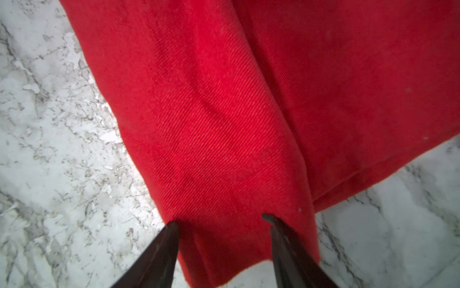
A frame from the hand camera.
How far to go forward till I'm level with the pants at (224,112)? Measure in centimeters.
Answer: about 2.3cm
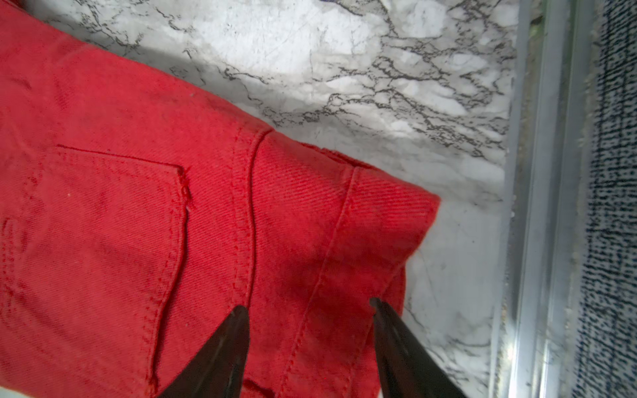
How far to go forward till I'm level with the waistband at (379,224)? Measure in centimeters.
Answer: about 1.1cm
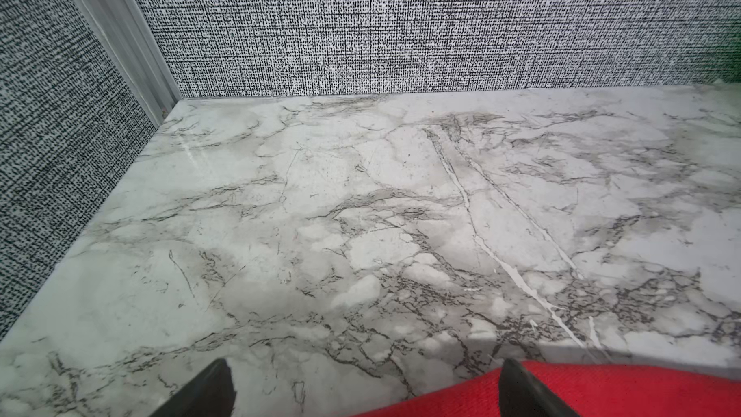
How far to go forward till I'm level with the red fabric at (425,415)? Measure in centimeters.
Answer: about 1.4cm
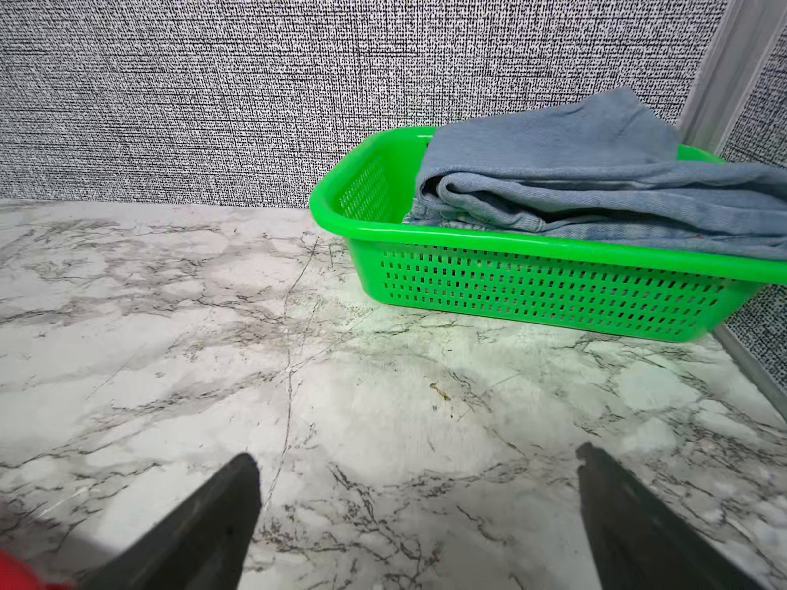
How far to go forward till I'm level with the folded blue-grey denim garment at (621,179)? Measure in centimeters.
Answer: about 14.8cm
